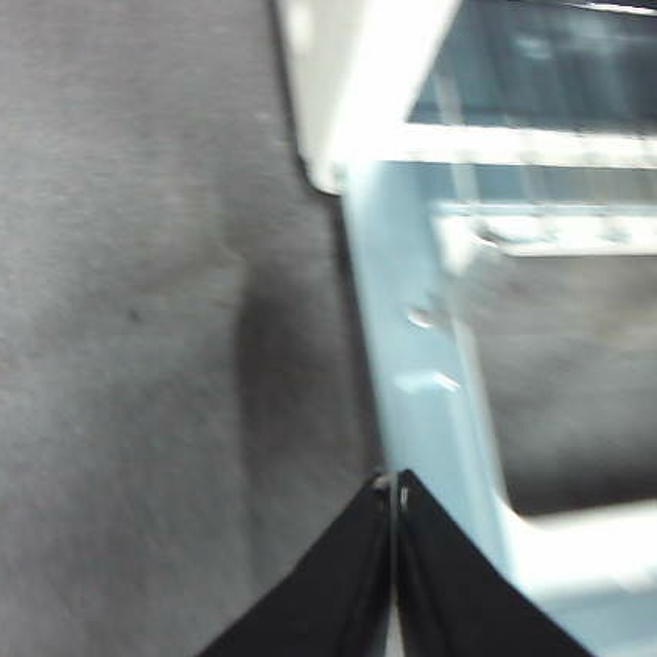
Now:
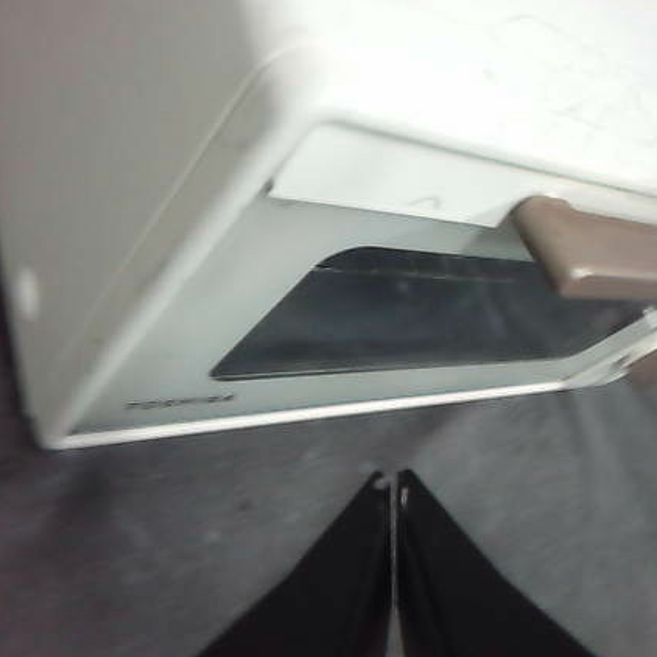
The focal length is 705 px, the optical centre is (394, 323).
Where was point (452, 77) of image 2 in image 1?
out of view
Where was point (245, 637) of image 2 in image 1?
on the gripper
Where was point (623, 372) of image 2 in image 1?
out of view
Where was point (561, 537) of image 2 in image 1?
out of view
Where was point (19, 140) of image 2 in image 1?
out of view
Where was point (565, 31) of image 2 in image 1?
out of view
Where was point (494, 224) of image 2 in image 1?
out of view
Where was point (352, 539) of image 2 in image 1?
on the gripper
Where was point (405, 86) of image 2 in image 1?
out of view
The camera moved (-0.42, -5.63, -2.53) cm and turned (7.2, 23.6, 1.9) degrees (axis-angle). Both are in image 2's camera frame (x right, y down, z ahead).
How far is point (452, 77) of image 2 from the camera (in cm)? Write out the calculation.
Same point in image 1: out of view, so can't triangulate
Estimated depth ~ 15.9 cm
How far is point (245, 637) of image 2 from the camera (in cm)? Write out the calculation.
Same point in image 1: it moves with the camera, so can't triangulate
Estimated depth ~ 7.3 cm
